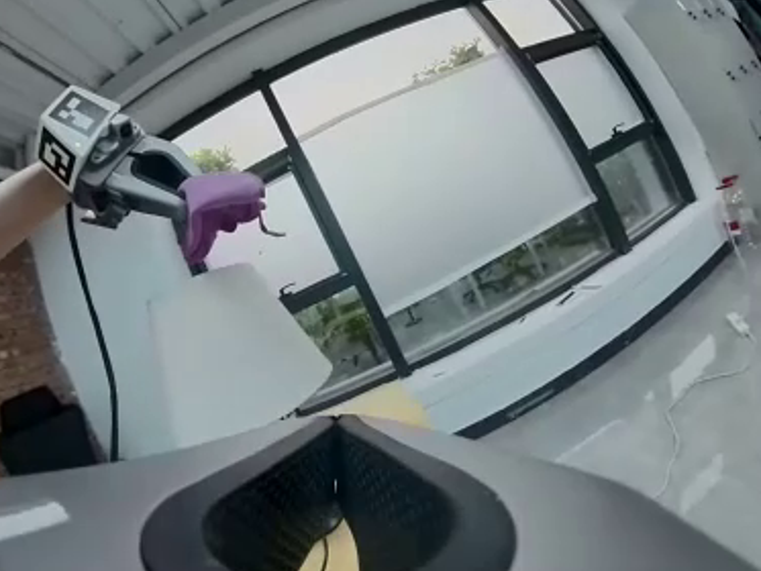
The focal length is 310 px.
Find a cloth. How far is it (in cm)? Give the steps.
Pixel: (213, 204)
Edges: (185, 223), (253, 220)
Size in the image = sqrt((253 - 185)**2 + (223 - 220)**2) = 68 px
Physical size ~ 7.0 cm
Depth = focal length * physical size / size in the image = 310 * 7.0 / 68 = 31.9 cm
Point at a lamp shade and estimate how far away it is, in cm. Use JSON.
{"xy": [225, 341], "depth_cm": 30.9}
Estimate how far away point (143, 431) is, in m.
1.615
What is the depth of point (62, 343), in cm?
169.8
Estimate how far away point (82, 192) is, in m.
0.273
